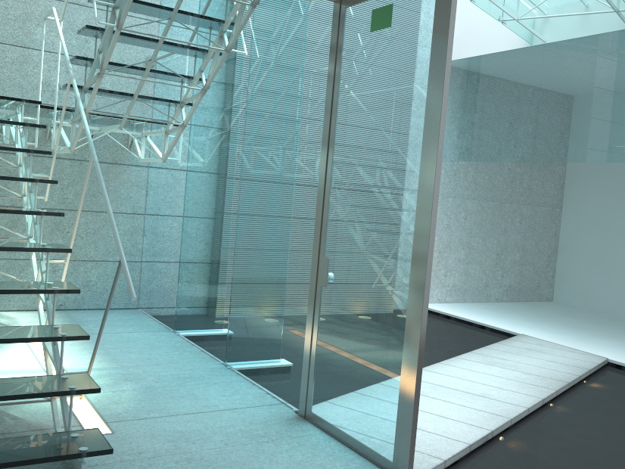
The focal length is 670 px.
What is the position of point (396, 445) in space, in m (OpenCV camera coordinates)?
(0.34, 0.85, 2.70)

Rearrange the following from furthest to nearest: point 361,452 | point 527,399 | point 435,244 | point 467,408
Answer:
point 435,244 → point 527,399 → point 467,408 → point 361,452

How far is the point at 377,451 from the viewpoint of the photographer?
2.80m

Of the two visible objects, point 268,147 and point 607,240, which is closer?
point 268,147

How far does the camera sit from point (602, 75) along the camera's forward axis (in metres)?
5.44

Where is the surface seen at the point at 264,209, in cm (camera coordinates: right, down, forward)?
(-27, -14, 382)

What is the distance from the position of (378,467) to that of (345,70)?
178cm

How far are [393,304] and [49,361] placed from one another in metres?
1.60

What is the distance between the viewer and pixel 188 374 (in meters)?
3.94

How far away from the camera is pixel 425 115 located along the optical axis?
2.63 m

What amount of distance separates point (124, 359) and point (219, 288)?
2.34 feet

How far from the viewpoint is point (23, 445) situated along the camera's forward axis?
2.47 m

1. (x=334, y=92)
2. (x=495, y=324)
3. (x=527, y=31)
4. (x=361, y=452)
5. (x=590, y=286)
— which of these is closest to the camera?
(x=361, y=452)

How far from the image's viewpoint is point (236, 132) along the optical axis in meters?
4.20

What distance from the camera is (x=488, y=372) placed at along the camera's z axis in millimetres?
4524

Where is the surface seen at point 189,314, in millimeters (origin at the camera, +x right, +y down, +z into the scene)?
(-859, 559, 4743)

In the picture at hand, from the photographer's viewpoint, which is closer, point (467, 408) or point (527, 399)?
point (467, 408)

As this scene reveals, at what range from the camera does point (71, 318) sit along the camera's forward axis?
5222 mm

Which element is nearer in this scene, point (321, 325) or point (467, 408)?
point (321, 325)

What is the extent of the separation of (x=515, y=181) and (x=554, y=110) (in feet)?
7.29

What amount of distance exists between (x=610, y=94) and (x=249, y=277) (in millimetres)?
3444

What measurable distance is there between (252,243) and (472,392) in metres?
1.59

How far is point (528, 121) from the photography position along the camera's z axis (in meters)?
6.10
